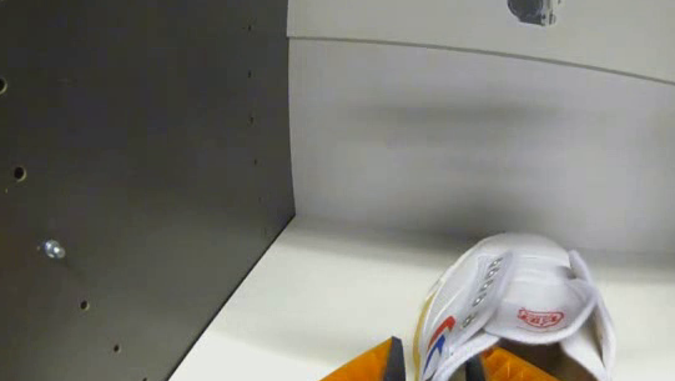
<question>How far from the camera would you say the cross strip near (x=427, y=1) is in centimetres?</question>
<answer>~23.4cm</answer>
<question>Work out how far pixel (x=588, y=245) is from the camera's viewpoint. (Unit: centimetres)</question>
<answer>~27.6cm</answer>
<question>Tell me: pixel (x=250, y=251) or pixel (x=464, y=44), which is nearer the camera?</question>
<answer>pixel (x=464, y=44)</answer>
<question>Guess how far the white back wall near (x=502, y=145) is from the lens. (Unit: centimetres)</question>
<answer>~26.2cm</answer>
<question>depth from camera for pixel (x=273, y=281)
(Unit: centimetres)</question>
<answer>~27.0cm</answer>
